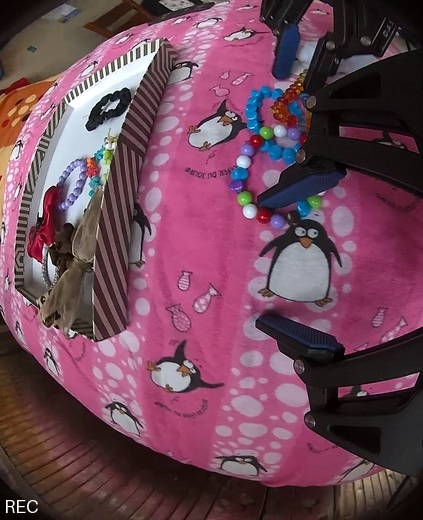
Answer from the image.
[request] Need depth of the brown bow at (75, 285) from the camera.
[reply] 12.6 cm.
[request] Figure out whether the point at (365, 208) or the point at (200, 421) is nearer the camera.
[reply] The point at (365, 208).
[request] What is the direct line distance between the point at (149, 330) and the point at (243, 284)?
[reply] 8.1 cm.
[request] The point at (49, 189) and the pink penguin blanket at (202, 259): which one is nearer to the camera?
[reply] The pink penguin blanket at (202, 259).
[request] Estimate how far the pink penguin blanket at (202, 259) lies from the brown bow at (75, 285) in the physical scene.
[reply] 10.0 cm.
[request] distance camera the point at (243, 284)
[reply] 12.2 cm.
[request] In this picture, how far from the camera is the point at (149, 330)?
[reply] 14.4 cm.
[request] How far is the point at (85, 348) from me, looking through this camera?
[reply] 16.6 cm.
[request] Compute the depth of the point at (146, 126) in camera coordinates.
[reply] 13.9 cm.
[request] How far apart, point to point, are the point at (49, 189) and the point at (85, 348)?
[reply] 19.4 cm.
